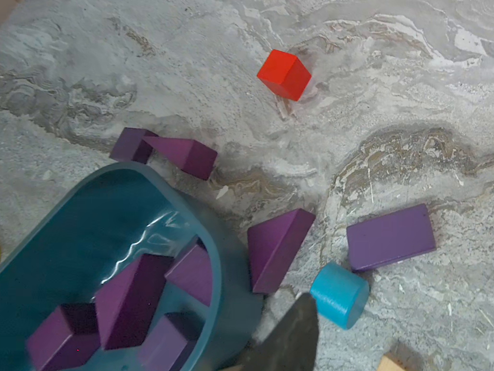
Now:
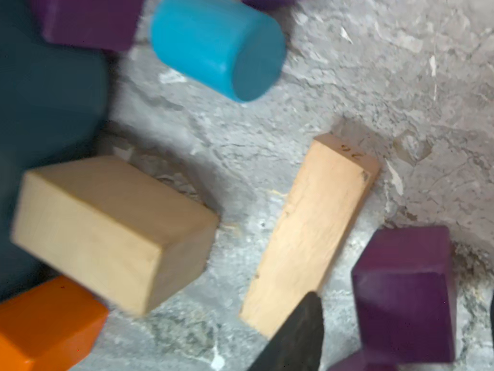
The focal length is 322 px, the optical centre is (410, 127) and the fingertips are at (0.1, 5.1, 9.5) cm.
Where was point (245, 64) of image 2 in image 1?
[354, 308]
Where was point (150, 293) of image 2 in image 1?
out of view
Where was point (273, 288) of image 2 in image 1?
out of view
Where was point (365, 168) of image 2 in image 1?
out of view
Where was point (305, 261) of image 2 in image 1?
out of view
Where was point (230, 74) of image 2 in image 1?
[347, 314]
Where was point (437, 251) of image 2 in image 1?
out of view
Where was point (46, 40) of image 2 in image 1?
[252, 291]
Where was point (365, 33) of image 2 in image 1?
[412, 288]
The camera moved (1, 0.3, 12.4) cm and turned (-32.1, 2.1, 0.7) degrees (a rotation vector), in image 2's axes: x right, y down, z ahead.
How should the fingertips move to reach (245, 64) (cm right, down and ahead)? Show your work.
Match in image 1: (354, 308)
Lens distortion: small
With the camera's turn undone = (354, 308) rotated by (32.1, -2.1, -0.7) degrees = (350, 113)
Shift in x = 350 − 245 = 105 px
Pixels from centre = 350 − 410 = -60 px
Depth = (focal length × move right − pixels from centre × move ahead) ÷ shift = (322 × 1 − (-60) × 12.4) ÷ 105 = (322 − (-744)) ÷ 105 = 1066 ÷ 105 = 10.2 cm
Right of the camera ≈ -5.2 cm
Down from the camera ≈ -1.8 cm
Offset = (right, down, depth) − fingertips = (-5.2, -1.8, 10.2) − (0.1, 5.1, 9.5) = (-5.3, -6.9, 0.7) cm
Would closing now pinch that exact spot? no
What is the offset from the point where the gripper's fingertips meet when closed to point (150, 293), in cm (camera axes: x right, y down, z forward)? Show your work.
Match in image 1: out of view, so can't triangulate
Estimated depth ≈ 11.4 cm
Right of the camera ≈ -9.2 cm
Down from the camera ≈ 5.5 cm
Offset = (right, down, depth) − fingertips = (-9.2, 5.5, 11.4) − (0.1, 5.1, 9.5) = (-9.3, 0.4, 1.9) cm
Would closing now pinch that exact spot? no
